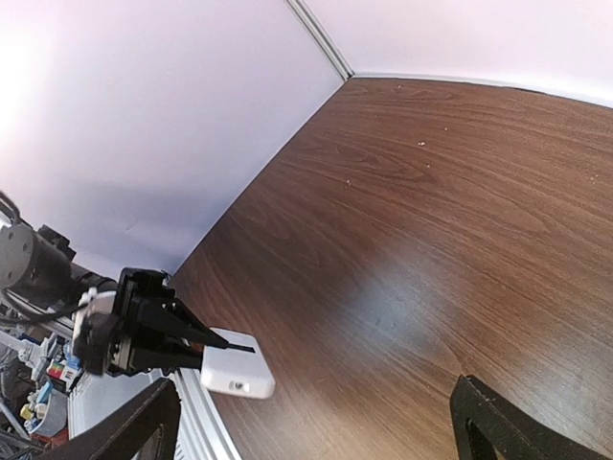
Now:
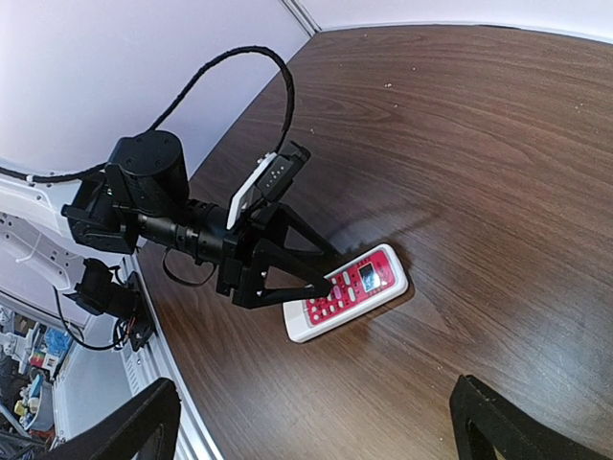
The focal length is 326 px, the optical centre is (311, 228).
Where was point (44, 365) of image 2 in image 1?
[62, 377]
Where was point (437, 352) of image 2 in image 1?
hidden
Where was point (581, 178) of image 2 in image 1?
[591, 248]
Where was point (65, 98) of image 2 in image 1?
[106, 125]
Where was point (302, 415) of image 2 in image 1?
[333, 445]
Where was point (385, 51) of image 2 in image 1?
[419, 106]
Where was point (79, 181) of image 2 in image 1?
moved
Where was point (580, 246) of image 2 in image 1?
[584, 310]
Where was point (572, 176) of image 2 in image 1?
[582, 246]
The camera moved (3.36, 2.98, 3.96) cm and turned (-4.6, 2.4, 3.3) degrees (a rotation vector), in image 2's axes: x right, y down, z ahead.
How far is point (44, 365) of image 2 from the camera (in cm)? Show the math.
In image 1: (62, 377)
Lens distortion: too large to triangulate
Depth by eye ≈ 70.3 cm
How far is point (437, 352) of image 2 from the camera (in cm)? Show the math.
In image 1: hidden, so can't triangulate
Depth by eye ≈ 24.7 cm
